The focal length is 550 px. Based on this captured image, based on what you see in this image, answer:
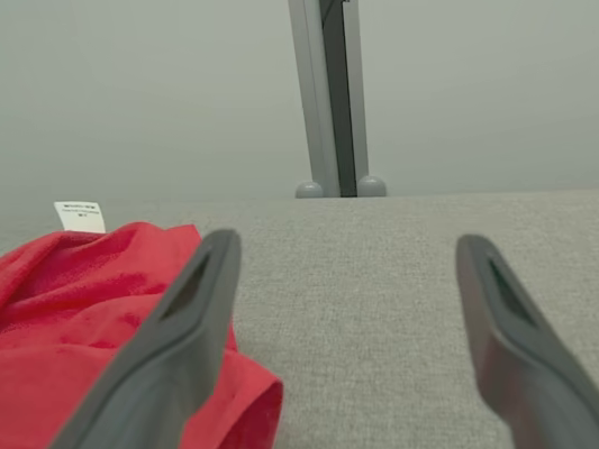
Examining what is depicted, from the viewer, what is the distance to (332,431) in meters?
0.22

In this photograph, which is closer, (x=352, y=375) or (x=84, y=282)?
(x=352, y=375)

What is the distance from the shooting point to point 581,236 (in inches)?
12.64

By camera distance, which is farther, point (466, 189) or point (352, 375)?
point (466, 189)

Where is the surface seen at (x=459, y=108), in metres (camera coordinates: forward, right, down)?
(0.677, 0.199, -0.146)

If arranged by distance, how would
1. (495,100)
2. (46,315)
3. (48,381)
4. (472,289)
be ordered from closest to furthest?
(472,289)
(48,381)
(46,315)
(495,100)

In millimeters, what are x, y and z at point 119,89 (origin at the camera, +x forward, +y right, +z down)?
(743, -227, -173)

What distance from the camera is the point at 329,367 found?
0.815ft

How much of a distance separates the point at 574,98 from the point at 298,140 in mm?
346

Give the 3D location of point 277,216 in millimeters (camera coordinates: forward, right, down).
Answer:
(405, -15, -7)

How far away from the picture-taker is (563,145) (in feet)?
2.19

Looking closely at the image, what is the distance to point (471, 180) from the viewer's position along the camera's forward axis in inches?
28.03

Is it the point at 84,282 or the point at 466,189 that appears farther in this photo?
the point at 466,189

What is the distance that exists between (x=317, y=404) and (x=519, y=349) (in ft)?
0.54

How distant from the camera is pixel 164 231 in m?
0.33

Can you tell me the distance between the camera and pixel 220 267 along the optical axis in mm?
97

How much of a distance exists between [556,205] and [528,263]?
0.09 metres

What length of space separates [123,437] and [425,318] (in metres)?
0.22

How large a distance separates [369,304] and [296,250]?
0.258ft

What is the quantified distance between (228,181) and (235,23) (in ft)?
0.67

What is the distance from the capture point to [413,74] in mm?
671

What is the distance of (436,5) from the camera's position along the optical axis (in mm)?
633

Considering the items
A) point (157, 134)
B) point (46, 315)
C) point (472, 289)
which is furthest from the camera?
point (157, 134)
